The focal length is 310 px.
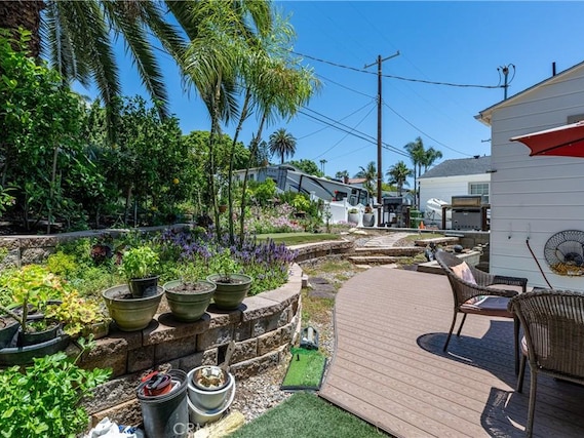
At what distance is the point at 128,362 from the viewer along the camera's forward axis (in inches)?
78.2

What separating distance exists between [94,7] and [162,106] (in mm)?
1919

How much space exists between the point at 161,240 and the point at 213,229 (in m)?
1.57

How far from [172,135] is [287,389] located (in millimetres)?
4089

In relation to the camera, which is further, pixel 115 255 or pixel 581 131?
pixel 115 255

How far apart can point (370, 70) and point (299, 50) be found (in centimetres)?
594

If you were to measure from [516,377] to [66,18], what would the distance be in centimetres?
800

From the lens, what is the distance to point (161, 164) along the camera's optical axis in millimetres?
4846

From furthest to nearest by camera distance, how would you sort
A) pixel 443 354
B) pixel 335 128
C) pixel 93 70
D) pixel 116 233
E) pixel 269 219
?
pixel 335 128 → pixel 269 219 → pixel 93 70 → pixel 116 233 → pixel 443 354

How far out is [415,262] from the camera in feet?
25.9

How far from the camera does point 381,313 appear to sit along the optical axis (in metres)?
4.17

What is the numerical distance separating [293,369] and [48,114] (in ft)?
11.8

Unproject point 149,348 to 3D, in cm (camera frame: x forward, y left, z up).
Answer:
(208, 98, -89)

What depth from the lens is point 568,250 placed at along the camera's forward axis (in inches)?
192

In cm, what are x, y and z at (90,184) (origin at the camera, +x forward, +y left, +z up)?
(390, 261, 45)

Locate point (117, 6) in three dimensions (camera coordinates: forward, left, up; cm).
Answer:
(522, 303, 368)

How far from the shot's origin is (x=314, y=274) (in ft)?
21.3

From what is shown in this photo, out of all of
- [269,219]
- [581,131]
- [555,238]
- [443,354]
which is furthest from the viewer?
[269,219]

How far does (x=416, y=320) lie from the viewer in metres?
3.90

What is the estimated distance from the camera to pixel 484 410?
2.19m

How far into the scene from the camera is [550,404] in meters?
2.24

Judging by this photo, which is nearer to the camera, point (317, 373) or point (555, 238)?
point (317, 373)

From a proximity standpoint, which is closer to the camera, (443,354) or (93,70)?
(443,354)
